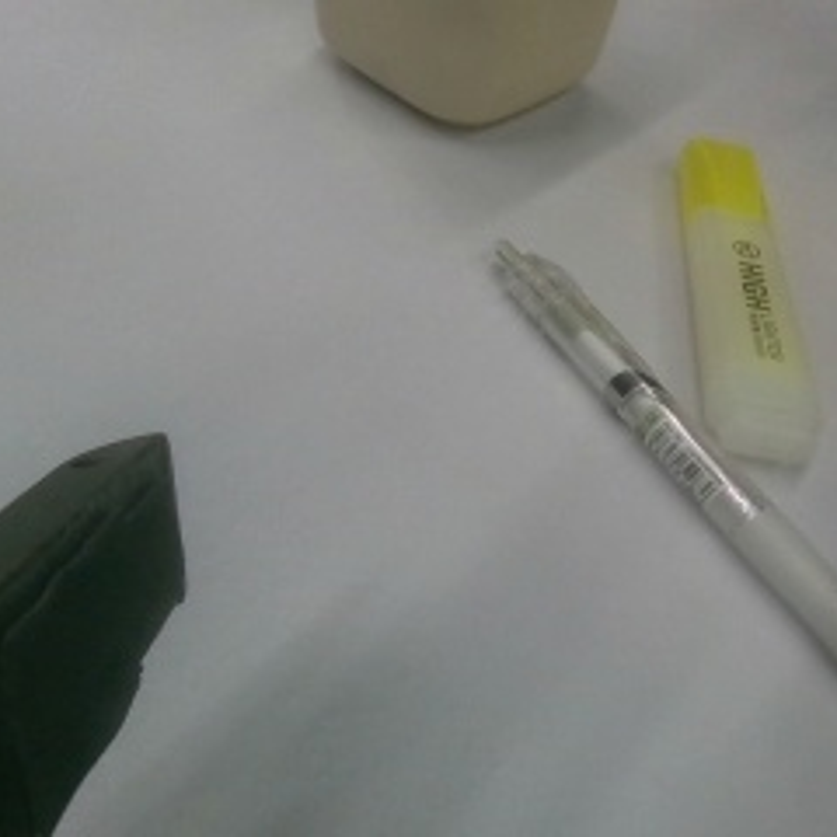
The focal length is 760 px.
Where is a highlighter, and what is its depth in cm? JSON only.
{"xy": [762, 409], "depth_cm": 16.8}
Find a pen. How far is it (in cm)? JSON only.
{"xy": [755, 528], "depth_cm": 15.4}
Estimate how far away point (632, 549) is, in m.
0.16
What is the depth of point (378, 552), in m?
0.15
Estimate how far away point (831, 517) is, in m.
0.17
